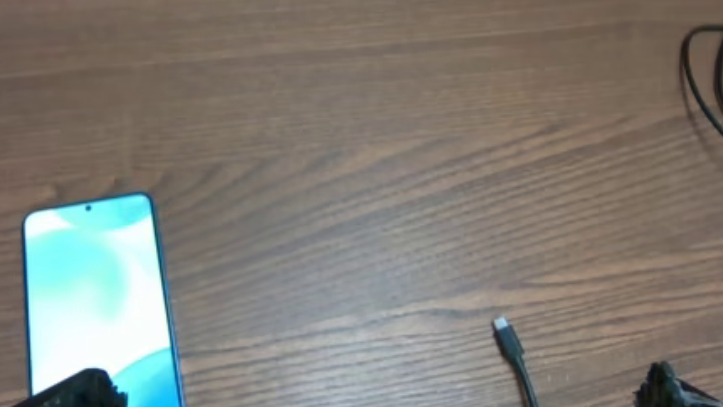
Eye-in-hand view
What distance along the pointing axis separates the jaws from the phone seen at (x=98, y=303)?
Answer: 18.5 cm
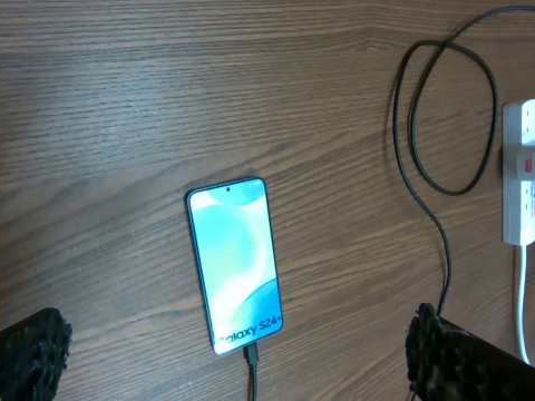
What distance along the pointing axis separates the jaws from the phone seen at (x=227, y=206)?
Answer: 21.2 cm
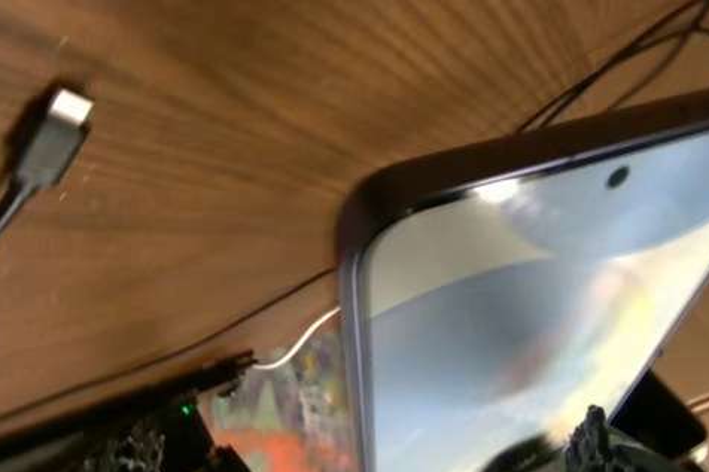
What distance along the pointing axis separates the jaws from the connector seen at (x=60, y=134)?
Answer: 4.7 cm
